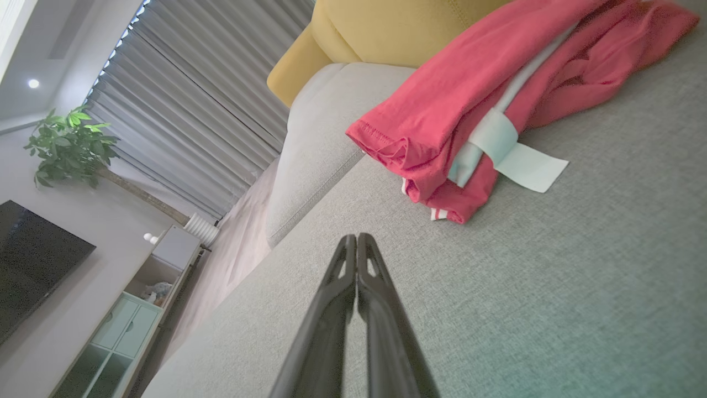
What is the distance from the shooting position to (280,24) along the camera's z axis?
2.97 meters

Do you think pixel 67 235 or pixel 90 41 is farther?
pixel 90 41

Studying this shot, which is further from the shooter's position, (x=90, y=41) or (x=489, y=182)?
(x=90, y=41)

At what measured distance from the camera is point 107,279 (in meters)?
2.29

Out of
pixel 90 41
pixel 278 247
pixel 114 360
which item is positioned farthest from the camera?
pixel 90 41

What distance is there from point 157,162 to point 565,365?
169.86 inches

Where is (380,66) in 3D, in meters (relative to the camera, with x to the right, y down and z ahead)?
(0.082, -0.475, 0.831)

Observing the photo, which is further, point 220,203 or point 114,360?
point 220,203

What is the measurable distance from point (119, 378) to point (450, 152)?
8.132ft

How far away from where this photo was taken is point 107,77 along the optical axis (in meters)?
2.92

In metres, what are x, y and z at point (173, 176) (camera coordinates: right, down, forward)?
(-2.387, -0.591, 3.560)

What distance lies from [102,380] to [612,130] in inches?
100.05

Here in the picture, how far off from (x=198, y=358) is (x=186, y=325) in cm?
197.9

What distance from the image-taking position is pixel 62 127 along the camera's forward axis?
248.7 centimetres

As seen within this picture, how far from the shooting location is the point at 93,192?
2730mm

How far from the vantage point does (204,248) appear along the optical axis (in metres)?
3.04

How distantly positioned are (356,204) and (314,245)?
0.227 feet

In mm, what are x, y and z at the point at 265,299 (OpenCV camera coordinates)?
(-105, 94, 323)

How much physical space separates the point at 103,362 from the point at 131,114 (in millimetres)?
2797

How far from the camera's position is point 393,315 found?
2.64 inches

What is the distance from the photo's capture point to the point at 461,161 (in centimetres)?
18.0

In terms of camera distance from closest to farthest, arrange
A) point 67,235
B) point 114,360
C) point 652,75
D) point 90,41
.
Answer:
point 652,75, point 114,360, point 67,235, point 90,41

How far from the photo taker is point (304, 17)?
2.97 m
